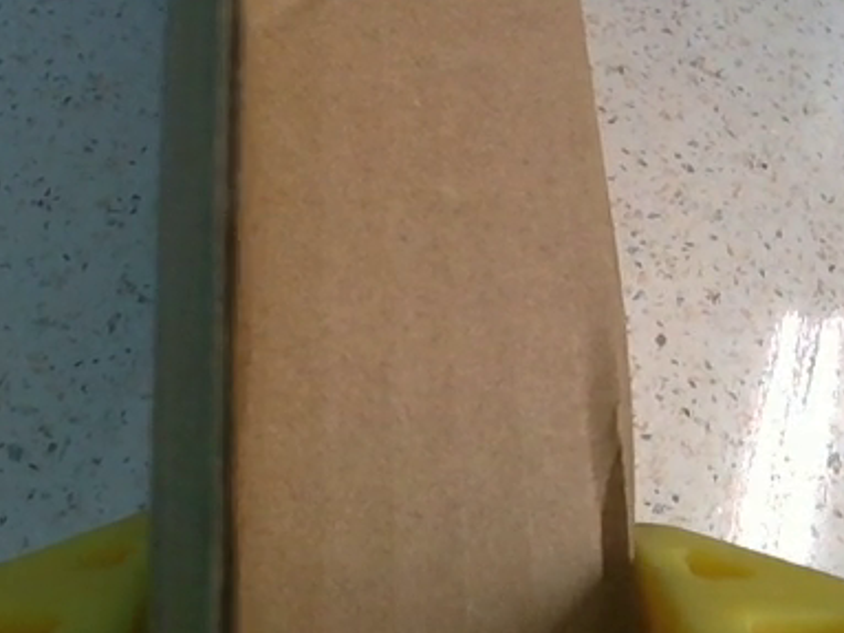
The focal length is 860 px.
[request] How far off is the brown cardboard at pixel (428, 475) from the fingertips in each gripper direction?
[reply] right by 2mm, then up by 19mm, then back by 8mm
